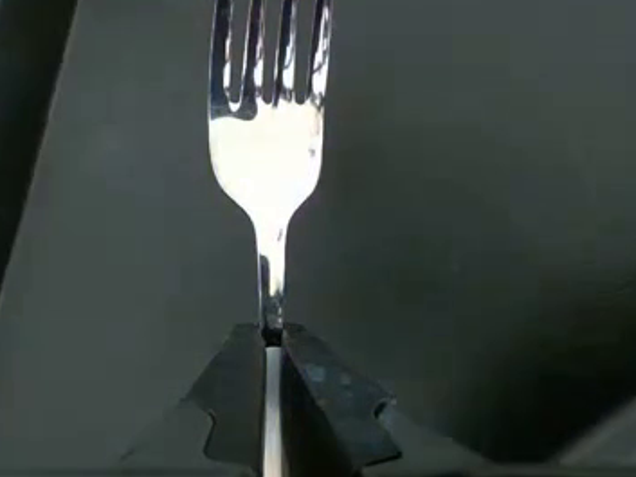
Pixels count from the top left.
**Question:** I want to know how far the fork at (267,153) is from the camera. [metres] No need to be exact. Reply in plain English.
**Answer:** The camera is 0.11 m from the fork at (267,153).

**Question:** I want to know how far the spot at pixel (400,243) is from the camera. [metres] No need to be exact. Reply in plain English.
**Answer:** The camera is 0.16 m from the spot at pixel (400,243).

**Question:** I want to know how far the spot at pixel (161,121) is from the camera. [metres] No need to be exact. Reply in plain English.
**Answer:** The camera is 0.17 m from the spot at pixel (161,121).

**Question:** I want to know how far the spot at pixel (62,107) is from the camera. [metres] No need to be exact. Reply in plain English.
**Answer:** The camera is 0.17 m from the spot at pixel (62,107).

